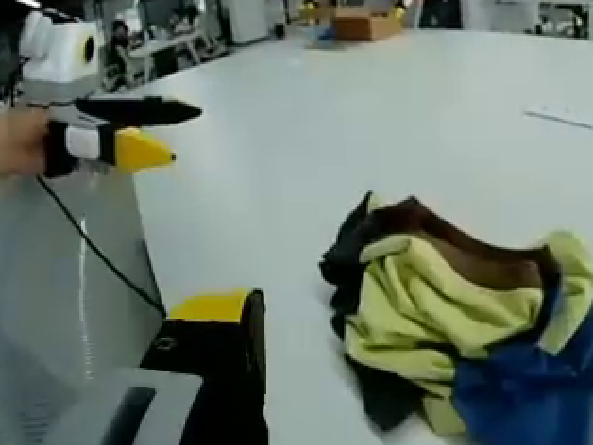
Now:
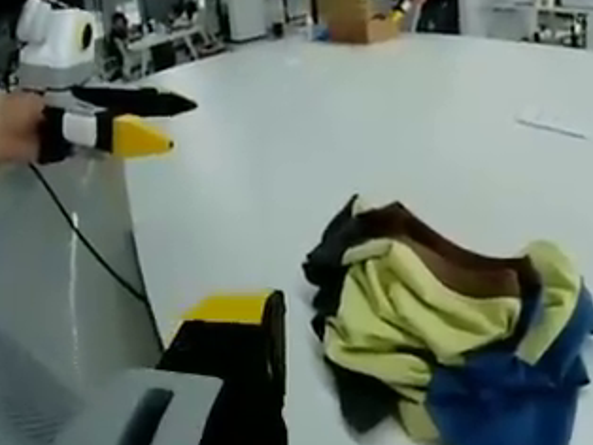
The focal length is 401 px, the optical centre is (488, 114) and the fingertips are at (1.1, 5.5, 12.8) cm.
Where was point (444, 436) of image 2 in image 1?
[471, 430]
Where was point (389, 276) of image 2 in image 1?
[409, 271]
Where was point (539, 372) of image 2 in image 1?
[561, 362]
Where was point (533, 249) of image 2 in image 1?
[551, 240]
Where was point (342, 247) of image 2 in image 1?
[359, 245]
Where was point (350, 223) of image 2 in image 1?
[366, 220]
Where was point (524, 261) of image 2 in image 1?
[543, 251]
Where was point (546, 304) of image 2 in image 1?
[566, 294]
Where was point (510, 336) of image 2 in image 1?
[532, 327]
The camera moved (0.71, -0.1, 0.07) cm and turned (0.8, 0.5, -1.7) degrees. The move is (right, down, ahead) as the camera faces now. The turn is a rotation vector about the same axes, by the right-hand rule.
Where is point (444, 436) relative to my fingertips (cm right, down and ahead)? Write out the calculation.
Same point in image 1: (471, 430)
Lens distortion: too large to triangulate
Depth ≈ 16.1 cm
Right of the camera ≈ -2.3 cm
Down from the camera ≈ 17.1 cm
From the fingertips = (right, down, depth) - fingertips = (-2.3, 17.1, 16.1) - (1.1, 5.5, 12.8) = (-3.4, 11.6, 3.3) cm
Between the fingers? no
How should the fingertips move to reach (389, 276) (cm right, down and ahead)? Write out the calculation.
Same point in image 1: (409, 271)
Lens distortion: too large to triangulate
Depth ≈ 24.1 cm
Right of the camera ≈ -6.4 cm
Down from the camera ≈ 10.6 cm
From the fingertips = (right, down, depth) - fingertips = (-6.4, 10.6, 24.1) - (1.1, 5.5, 12.8) = (-7.5, 5.1, 11.3) cm
Between the fingers? no
